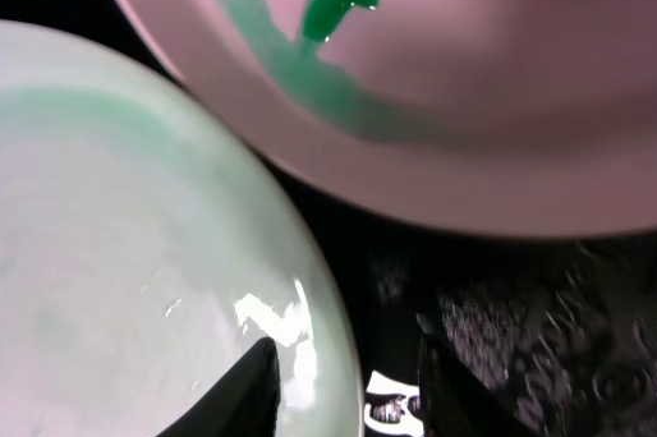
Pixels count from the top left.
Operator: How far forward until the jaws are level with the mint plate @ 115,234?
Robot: around 0.037m
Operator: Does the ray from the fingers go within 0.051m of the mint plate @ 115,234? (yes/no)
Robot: no
